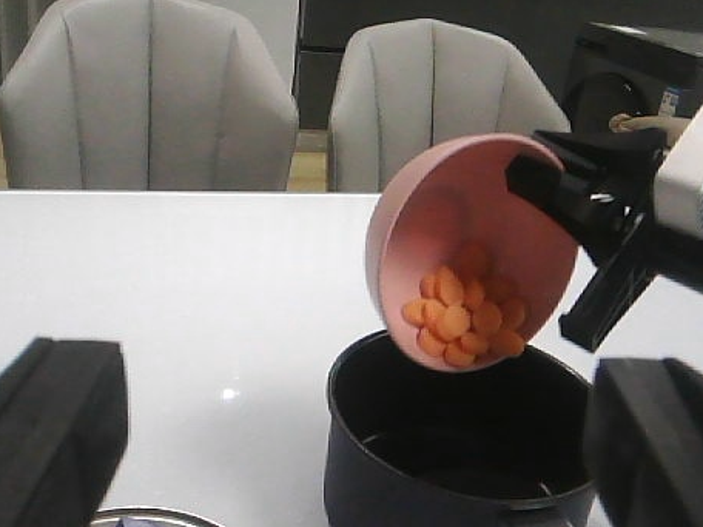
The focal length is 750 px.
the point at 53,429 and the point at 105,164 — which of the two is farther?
the point at 105,164

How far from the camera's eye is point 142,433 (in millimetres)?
524

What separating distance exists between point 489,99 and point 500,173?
1032 mm

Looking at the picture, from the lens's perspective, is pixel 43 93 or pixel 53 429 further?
pixel 43 93

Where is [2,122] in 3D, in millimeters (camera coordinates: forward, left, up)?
(1179, 541, 219)

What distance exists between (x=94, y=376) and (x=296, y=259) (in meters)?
0.702

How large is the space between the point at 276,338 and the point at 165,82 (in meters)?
0.812

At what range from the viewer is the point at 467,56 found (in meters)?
1.425

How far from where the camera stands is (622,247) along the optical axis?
1.211 feet

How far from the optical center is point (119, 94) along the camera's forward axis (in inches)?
50.86

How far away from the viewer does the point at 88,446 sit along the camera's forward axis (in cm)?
9.0

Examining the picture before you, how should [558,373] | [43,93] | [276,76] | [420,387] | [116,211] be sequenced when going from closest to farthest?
[558,373] → [420,387] → [116,211] → [43,93] → [276,76]

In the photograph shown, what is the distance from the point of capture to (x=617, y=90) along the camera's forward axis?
213.3 centimetres

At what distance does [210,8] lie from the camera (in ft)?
4.392

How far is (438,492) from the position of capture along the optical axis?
382mm

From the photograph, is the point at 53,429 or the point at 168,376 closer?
the point at 53,429

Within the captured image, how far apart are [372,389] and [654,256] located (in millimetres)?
216

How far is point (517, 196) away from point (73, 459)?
38.7 centimetres

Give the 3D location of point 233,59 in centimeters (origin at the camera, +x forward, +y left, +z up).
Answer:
(130.8, 20.6, 35.7)

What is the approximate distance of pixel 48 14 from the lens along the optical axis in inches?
49.52

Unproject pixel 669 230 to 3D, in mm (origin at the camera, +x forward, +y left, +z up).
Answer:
(359, -151, 16)

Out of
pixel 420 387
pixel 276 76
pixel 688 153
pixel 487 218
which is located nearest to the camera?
pixel 688 153

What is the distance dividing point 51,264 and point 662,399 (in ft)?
2.333
